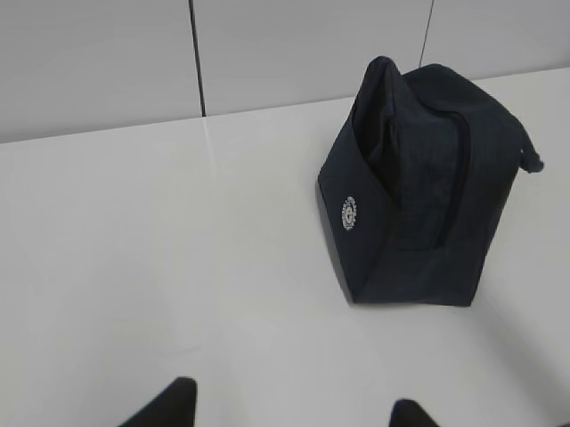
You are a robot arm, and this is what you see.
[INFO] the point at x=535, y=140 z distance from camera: 23.0 in.
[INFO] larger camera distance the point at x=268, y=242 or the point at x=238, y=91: The point at x=238, y=91.
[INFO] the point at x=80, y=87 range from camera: 21.9 in.
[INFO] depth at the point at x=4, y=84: 20.8 in.
